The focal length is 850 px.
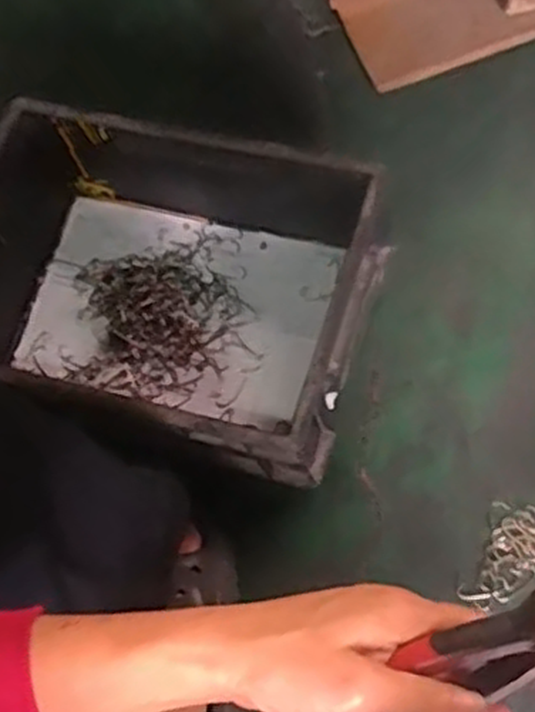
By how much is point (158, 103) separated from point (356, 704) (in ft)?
2.63

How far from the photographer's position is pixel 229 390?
2.487ft

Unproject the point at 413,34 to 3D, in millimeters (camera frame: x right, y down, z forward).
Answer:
(155, -329, 937)

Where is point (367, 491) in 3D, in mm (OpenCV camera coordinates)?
(85, 116, 712)

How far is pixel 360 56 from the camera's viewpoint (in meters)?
0.94

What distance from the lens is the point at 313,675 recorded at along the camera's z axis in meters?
0.31

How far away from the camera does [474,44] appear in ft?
3.09

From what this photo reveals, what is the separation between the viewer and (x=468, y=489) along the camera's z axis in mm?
694

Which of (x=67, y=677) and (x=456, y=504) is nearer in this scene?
(x=67, y=677)

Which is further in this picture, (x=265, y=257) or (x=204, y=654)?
(x=265, y=257)

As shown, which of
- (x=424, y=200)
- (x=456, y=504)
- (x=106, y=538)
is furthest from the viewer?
(x=424, y=200)

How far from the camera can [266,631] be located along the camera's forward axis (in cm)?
32.4

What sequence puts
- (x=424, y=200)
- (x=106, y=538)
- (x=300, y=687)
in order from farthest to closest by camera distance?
(x=424, y=200) → (x=106, y=538) → (x=300, y=687)

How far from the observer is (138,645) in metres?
0.33

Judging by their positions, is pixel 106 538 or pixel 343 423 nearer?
pixel 106 538

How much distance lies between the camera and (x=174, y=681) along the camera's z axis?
1.071 ft

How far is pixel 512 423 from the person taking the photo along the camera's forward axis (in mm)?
710

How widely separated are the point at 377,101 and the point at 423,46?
4.44 inches

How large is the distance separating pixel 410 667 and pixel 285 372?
43.9 centimetres

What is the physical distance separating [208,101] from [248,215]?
22.1 centimetres

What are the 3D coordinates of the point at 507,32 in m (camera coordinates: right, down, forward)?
(0.244, -0.321, 0.896)

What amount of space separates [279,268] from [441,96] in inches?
9.36

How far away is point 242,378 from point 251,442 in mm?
152
